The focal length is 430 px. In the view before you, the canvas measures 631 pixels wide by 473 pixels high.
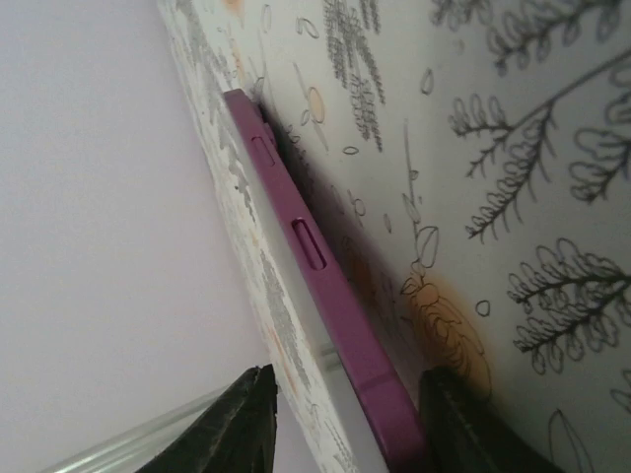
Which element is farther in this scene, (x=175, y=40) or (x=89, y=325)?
(x=89, y=325)

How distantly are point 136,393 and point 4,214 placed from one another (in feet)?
0.906

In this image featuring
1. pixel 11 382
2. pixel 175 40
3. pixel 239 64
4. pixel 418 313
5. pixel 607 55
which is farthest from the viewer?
pixel 11 382

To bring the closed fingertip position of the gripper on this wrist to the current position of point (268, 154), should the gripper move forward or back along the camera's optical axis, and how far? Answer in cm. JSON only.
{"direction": "forward", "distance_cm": 3.6}

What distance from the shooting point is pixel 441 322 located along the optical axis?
8.6cm

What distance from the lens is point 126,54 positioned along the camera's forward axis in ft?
1.248

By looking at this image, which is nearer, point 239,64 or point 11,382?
point 239,64

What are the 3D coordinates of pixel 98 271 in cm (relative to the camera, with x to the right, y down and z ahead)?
(-22.9, 3.7, 46.3)

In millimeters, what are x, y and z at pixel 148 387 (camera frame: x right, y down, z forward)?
(-214, 195, 561)

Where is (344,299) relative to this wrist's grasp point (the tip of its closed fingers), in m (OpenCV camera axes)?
(-0.001, -0.020, 0.002)

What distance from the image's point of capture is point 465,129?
0.195 feet

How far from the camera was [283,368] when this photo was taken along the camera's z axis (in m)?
0.442

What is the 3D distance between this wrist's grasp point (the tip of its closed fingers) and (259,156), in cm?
7.3

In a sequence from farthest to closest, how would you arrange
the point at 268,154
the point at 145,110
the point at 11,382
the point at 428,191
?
the point at 11,382, the point at 145,110, the point at 268,154, the point at 428,191

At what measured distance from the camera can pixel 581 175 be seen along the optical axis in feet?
0.146

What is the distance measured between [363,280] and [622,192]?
3.33 inches

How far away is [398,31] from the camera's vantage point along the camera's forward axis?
0.066 m

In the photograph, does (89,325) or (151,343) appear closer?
(89,325)

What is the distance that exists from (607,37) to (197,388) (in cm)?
63.2

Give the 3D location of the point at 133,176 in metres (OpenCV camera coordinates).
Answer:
(-0.179, -0.059, 0.432)

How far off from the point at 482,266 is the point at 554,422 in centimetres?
2.6

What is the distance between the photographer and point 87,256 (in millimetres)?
451

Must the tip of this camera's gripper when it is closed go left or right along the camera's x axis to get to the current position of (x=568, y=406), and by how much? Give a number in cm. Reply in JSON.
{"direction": "right", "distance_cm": 2.9}

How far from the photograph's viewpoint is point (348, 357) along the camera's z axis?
88 millimetres

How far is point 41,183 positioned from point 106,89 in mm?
106

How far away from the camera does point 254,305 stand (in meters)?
0.487

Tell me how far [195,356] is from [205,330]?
4.2cm
